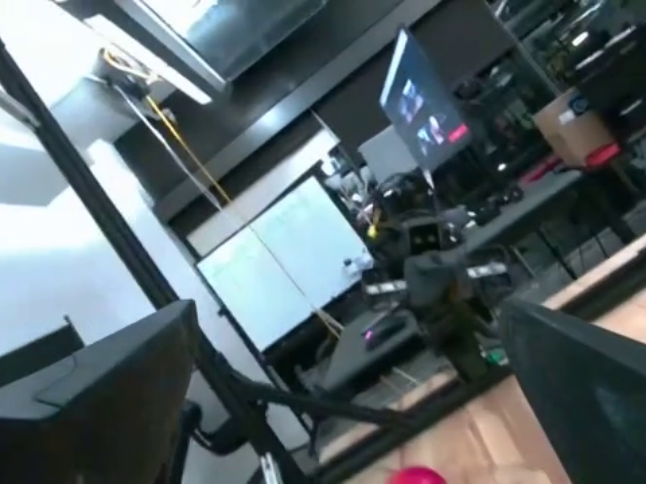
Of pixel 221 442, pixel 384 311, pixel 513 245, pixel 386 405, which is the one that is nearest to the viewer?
pixel 384 311

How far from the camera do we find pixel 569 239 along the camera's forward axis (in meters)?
3.043

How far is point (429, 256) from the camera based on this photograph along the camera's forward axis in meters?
0.536

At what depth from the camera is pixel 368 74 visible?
3.524m

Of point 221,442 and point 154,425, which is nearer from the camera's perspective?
point 154,425

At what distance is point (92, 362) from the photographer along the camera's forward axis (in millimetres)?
71

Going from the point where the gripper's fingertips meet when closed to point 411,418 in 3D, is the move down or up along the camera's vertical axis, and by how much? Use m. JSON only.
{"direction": "down", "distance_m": 0.270}

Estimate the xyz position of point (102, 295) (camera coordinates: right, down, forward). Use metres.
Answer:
(-1.654, 0.400, 3.239)

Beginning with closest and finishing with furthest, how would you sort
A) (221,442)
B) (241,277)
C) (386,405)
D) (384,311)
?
(384,311) < (386,405) < (221,442) < (241,277)

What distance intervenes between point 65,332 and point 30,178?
143.8 cm

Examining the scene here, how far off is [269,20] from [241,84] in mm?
545

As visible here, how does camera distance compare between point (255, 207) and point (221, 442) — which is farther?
point (255, 207)

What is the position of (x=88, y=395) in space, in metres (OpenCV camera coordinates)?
(-0.034, 0.023, 0.063)

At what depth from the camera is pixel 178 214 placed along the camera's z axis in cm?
371.8

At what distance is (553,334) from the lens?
8.8 centimetres

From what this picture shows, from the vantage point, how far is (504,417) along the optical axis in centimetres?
59.6

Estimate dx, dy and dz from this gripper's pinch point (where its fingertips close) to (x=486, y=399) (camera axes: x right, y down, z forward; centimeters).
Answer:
(24.0, 22.1, 55.5)

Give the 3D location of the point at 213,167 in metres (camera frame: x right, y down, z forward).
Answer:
(-0.924, -0.627, 3.669)

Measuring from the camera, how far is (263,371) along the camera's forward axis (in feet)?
11.266

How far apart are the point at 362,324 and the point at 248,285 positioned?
2.131 meters

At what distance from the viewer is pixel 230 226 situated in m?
3.640

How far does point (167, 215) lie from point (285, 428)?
1996mm

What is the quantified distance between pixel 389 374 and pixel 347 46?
3.171 meters

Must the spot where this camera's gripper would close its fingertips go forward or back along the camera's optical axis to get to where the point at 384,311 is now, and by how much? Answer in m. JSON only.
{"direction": "forward", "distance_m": 0.441}

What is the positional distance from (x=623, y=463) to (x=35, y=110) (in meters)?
0.774

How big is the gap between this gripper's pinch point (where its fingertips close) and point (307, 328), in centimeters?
339.4

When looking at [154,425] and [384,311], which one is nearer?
[154,425]
